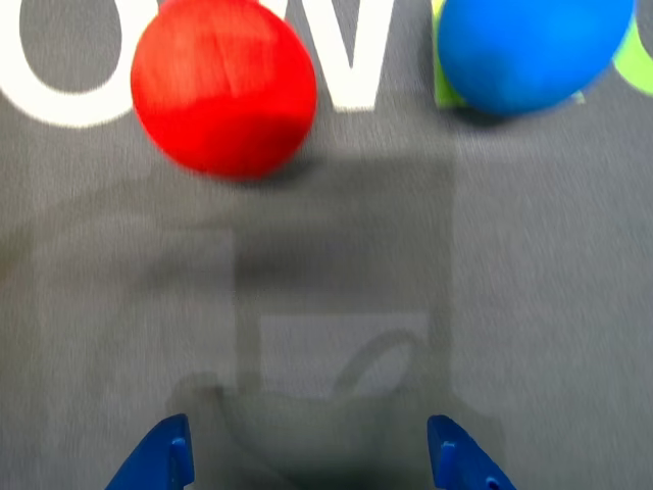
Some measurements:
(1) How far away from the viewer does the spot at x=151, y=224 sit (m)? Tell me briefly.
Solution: The camera is separated from the spot at x=151, y=224 by 0.091 m.
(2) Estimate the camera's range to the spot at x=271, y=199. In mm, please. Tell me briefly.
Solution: The estimated depth of the spot at x=271, y=199 from the camera is 93 mm.
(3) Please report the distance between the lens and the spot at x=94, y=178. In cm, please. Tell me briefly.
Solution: Along the camera's viewing axis, the spot at x=94, y=178 is 8.8 cm out.
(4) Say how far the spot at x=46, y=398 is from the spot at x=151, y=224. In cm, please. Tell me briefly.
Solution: The spot at x=151, y=224 lies at a distance from the spot at x=46, y=398 of about 5.8 cm.
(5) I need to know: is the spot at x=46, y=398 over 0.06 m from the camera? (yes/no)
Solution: Yes
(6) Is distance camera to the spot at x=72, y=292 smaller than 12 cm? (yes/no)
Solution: Yes
